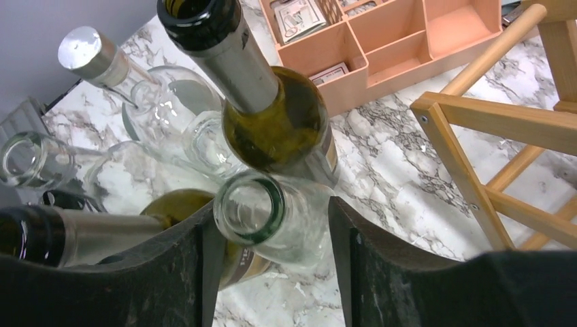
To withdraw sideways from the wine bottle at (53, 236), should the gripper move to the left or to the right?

right

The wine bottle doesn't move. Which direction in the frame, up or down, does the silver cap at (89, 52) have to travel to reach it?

down

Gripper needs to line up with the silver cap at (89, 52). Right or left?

left

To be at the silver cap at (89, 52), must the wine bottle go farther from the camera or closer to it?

farther

